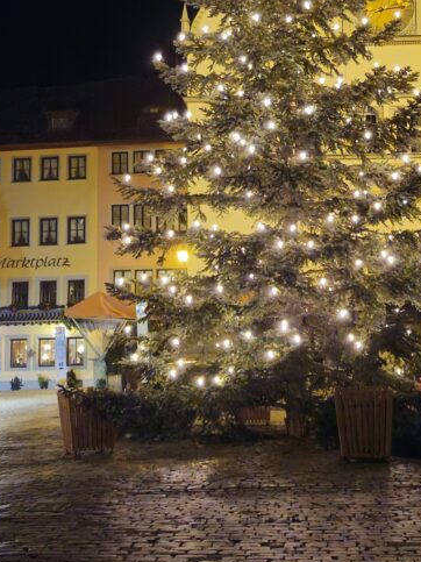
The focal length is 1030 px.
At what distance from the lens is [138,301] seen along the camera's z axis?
16528 millimetres

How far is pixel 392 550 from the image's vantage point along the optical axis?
7111 millimetres

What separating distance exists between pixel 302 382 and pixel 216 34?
6.03m

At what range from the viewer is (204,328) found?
15984mm

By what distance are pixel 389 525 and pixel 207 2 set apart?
37.0 feet

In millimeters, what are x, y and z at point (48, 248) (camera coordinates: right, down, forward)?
(-7802, -1588, 50617)

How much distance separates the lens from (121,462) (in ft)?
43.3

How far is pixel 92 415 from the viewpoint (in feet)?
46.9

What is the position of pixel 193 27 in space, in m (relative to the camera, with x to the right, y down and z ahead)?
(-0.59, -8.97, 36.41)

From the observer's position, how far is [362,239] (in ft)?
53.0

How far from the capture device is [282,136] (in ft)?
53.6

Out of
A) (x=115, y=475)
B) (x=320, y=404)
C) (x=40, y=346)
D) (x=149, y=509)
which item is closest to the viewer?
(x=149, y=509)

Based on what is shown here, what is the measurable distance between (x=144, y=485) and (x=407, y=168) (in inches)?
309

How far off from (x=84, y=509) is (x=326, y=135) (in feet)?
28.5

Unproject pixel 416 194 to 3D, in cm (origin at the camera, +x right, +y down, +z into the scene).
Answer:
(330, -138, 1624)

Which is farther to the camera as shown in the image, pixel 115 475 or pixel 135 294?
pixel 135 294

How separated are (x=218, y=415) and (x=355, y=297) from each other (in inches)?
109

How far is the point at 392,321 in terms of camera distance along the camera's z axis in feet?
51.4

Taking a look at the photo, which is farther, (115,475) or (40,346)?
(40,346)

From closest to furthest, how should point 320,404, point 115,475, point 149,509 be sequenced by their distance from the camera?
point 149,509 → point 115,475 → point 320,404

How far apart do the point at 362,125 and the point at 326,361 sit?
12.8ft

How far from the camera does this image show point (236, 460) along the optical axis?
1307 cm
